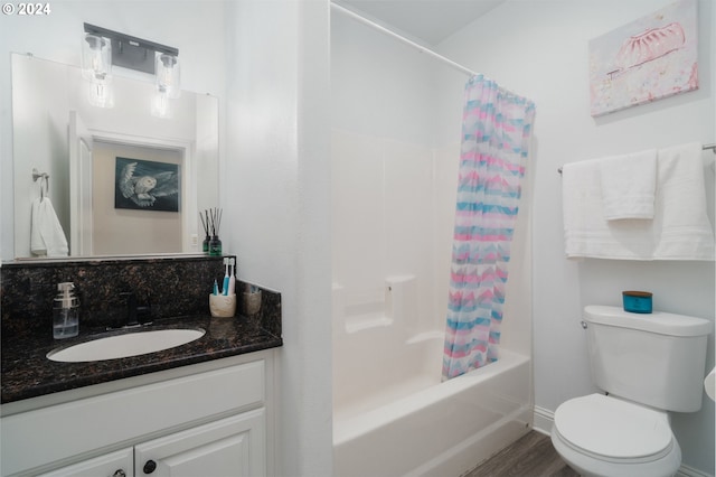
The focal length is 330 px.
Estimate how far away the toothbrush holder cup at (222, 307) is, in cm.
151.8
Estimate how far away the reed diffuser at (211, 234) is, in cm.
170.0
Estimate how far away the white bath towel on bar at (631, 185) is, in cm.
156.5
